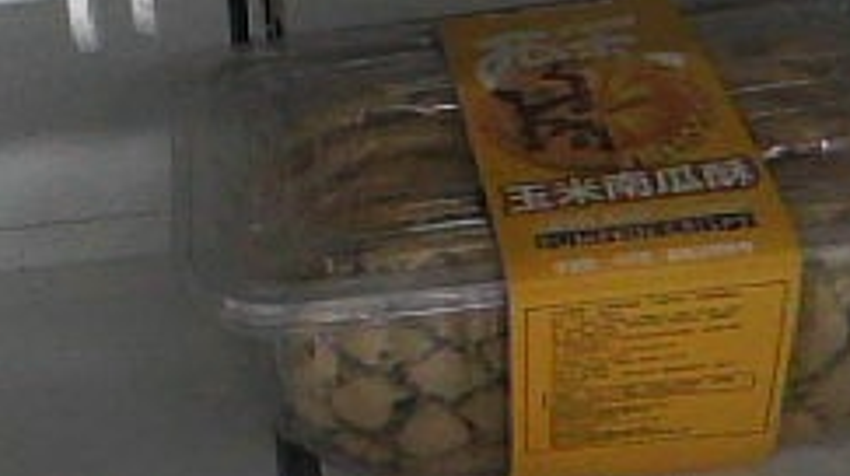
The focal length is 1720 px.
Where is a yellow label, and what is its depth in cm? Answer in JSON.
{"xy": [620, 215], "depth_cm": 45.5}
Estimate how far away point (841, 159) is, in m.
0.47
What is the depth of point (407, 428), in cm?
49.8
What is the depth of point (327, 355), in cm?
48.6
